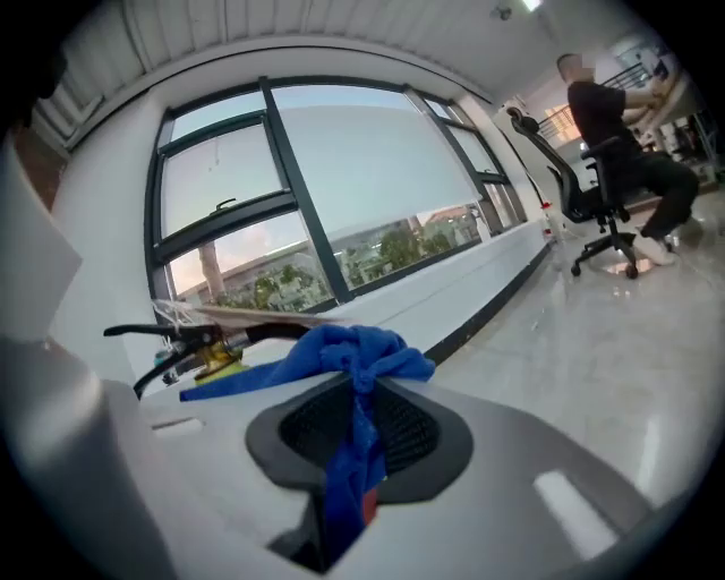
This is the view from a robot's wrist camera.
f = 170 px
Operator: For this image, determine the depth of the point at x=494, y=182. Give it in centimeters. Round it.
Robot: 161 cm
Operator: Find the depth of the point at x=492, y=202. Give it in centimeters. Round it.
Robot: 136 cm
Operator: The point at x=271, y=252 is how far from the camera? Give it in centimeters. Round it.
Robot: 84 cm
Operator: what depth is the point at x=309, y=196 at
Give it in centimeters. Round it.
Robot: 83 cm
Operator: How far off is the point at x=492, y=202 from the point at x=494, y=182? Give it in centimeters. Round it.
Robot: 63 cm
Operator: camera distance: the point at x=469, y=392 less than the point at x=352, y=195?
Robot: yes
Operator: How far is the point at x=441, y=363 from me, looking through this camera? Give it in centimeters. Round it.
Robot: 66 cm
